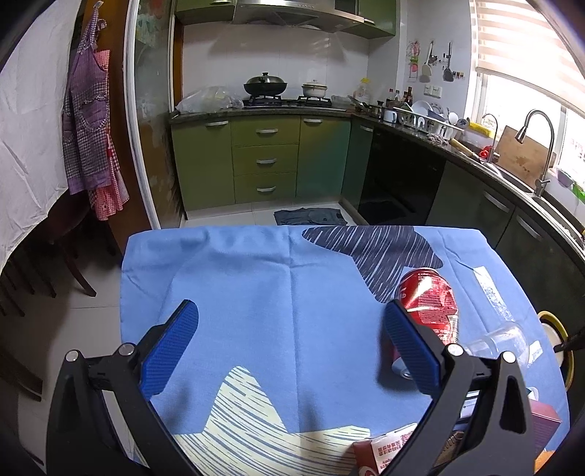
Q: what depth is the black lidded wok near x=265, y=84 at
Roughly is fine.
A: around 1.3 meters
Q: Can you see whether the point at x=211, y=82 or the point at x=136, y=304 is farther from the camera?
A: the point at x=211, y=82
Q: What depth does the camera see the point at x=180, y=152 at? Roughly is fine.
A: around 1.3 meters
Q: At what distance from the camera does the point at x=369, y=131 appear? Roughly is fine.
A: around 1.3 meters
